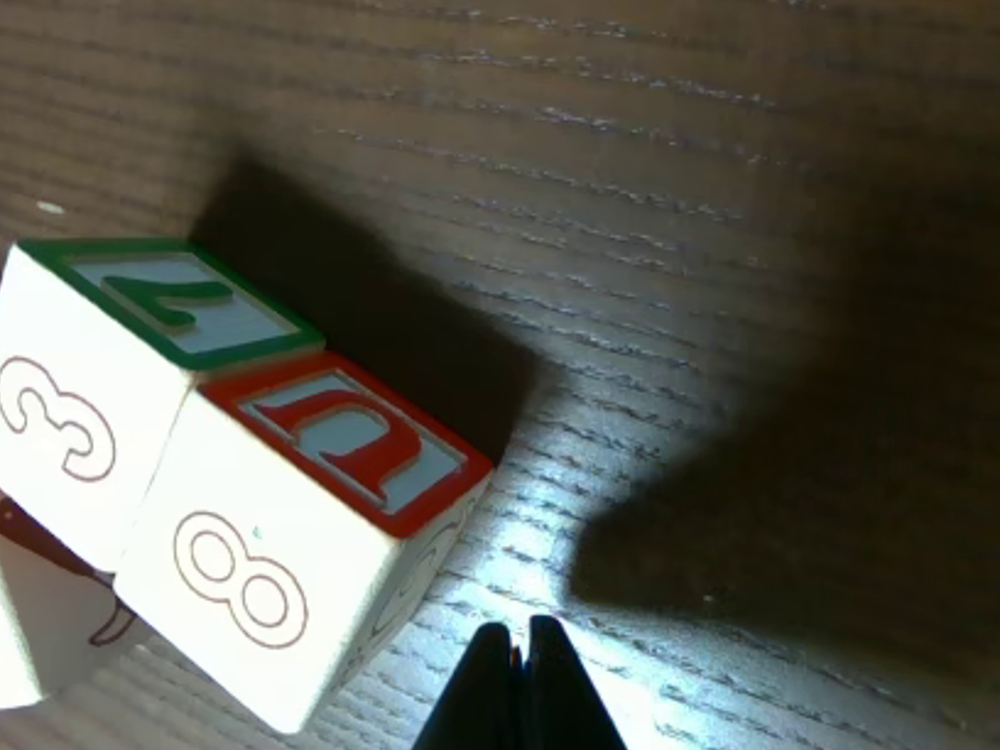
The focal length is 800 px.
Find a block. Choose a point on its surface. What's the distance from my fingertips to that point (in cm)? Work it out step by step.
Where the fingertips would meet: at (503, 688), depth: about 9.5 cm
Block: at (319, 486), depth: about 8.2 cm
Ahead = object depth - fingertip depth = 8.2 - 9.5 = -1.3 cm
Right of the fingertips: about -1.9 cm
Down from the fingertips: about -2.6 cm
Straight-line distance = sqrt(ahead^2 + right^2 + down^2) = sqrt((-1.3)^2 + (-1.9)^2 + (-2.6)^2) = 3.5 cm
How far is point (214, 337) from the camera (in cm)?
9.5
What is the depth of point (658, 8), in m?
0.090
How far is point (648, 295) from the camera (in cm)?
9.6
